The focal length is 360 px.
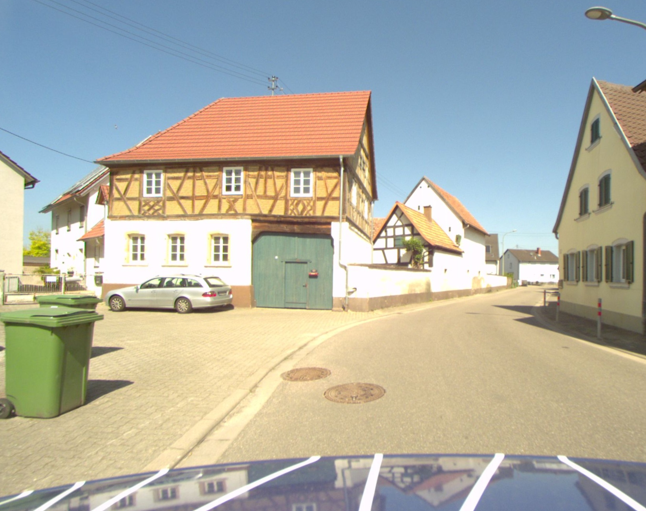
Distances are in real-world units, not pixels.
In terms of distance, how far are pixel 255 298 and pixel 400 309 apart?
659 cm

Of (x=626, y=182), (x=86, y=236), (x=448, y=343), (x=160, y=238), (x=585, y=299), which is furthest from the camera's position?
(x=86, y=236)

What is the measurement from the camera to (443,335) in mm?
9294

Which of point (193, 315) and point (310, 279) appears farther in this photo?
point (310, 279)

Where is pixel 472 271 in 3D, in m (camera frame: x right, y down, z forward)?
(12.61, 1.28, 28.31)

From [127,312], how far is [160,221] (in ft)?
13.8

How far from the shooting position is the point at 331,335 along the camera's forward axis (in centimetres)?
1000

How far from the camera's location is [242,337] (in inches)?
370

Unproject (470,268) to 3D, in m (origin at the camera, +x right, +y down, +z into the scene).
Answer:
(12.10, 1.03, 27.66)

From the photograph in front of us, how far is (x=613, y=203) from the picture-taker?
1026 centimetres

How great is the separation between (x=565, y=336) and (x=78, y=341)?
10.8 m

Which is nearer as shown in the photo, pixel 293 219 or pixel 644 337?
pixel 644 337

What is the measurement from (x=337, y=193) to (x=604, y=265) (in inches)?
405

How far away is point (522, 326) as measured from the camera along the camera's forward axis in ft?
36.0

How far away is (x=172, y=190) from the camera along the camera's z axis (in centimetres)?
1733

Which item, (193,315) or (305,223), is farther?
(305,223)

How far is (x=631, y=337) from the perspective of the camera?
27.4 ft

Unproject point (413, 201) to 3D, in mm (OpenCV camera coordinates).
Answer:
(7416, -4300, 28269)

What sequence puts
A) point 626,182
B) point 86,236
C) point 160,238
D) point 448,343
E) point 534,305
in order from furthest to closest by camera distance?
point 86,236 > point 534,305 > point 160,238 > point 626,182 > point 448,343

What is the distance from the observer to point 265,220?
1603 centimetres

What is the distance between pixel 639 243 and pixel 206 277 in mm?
15887

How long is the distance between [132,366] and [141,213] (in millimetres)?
12515

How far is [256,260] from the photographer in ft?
53.6
